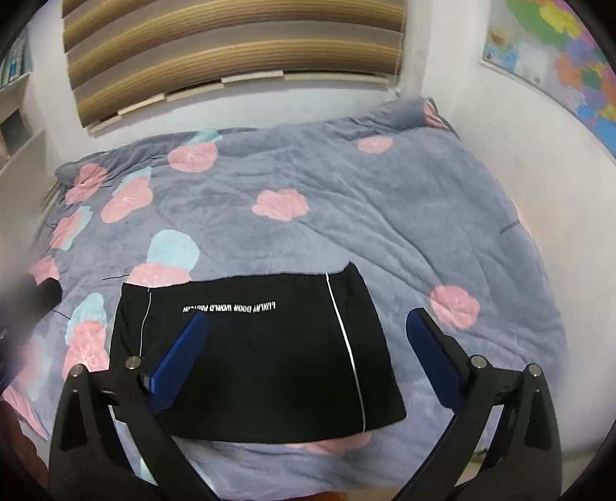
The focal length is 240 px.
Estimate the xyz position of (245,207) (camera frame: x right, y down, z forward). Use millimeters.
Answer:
(-145, -94, 565)

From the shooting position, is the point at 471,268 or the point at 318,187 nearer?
the point at 471,268

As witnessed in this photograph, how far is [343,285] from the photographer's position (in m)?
0.390

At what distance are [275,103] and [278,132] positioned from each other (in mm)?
120

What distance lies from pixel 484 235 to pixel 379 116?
52.1 cm

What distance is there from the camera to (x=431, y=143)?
53.6cm

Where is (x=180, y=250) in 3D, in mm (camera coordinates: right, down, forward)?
(-279, 10, 479)

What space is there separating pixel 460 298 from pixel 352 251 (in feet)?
0.787

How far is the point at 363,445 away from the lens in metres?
0.238

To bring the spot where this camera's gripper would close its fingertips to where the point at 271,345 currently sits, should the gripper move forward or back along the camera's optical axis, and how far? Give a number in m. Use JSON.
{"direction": "forward", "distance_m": 0.207}

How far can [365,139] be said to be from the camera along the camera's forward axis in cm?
66.6

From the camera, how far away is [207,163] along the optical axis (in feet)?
2.221

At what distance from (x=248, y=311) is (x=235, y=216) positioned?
262 millimetres

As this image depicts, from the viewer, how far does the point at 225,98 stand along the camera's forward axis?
2.209 feet

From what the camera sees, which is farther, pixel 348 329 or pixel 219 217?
pixel 219 217

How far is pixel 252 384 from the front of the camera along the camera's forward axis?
11.61 inches

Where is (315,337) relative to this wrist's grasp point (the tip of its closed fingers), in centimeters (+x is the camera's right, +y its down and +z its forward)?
(1.6, 10.4, 21.3)

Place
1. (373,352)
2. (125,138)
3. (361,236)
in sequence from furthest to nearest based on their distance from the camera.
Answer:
(125,138)
(361,236)
(373,352)

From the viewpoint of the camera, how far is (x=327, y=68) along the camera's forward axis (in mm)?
610

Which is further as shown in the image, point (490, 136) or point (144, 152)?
point (144, 152)

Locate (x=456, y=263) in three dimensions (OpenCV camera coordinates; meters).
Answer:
(0.294, 0.033, 0.390)

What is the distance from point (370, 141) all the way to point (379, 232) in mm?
335

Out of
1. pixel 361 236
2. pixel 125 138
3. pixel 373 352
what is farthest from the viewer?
pixel 125 138

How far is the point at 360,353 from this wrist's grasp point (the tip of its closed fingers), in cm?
23.8

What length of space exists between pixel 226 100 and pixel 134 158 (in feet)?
1.349

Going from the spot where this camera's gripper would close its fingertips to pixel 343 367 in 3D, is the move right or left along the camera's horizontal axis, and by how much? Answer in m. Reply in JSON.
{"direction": "right", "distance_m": 0.056}

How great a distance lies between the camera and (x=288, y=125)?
30.45 inches
